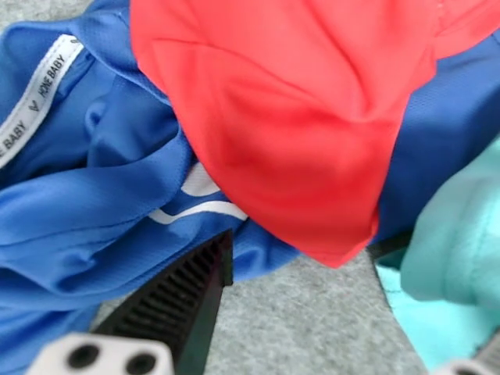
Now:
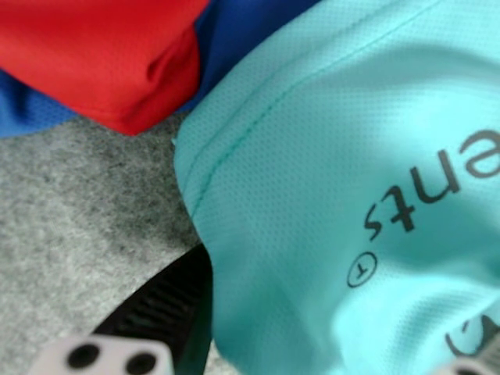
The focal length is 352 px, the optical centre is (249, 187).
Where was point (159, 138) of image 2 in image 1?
[350, 268]
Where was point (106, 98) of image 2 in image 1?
[340, 245]
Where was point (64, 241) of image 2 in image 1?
[289, 359]
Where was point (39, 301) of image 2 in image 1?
out of view
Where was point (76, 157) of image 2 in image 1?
[292, 289]
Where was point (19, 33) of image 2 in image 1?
[289, 211]
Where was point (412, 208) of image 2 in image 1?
out of view
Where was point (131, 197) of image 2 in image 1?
[335, 317]
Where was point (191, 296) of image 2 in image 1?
on the gripper
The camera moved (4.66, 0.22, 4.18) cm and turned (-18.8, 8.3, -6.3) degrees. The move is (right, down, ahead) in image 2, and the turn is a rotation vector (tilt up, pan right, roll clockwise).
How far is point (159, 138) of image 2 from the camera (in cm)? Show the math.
Same point in image 1: (350, 268)
Lens distortion: small
With the camera's turn undone = (350, 268) rotated by (18.8, -8.3, 6.3) degrees = (292, 158)
Shift in x = 292 - 159 = 133 px
Pixels from centre = 292 - 249 = 43 px
Depth = (focal length · move right - pixels from centre · move ahead) / shift = (352 · 4.66 - 43 · 4.18) / 133 = (1640.32 - 179.74) / 133 = 1460.58 / 133 = 11.0 cm
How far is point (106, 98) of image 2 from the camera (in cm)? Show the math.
Same point in image 1: (340, 245)
Lens distortion: small
With the camera's turn undone = (340, 245) rotated by (18.8, -8.3, 6.3) degrees = (286, 135)
Shift in x = 286 - 106 = 180 px
Pixels from centre = 286 - 249 = 37 px
Depth = (focal length · move right - pixels from centre · move ahead) / shift = (352 · 4.66 - 37 · 4.18) / 180 = (1640.32 - 154.66) / 180 = 1485.66 / 180 = 8.3 cm
